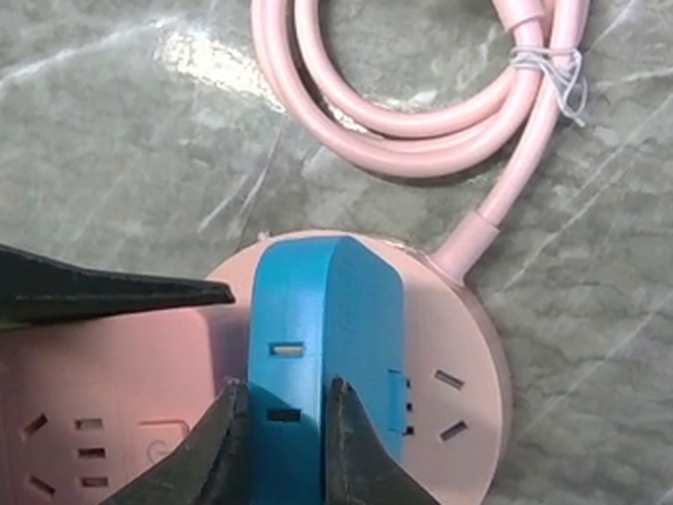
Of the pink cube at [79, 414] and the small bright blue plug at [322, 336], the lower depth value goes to the small bright blue plug.
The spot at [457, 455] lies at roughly 21.1 cm from the camera.
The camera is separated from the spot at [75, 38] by 27.0 cm.
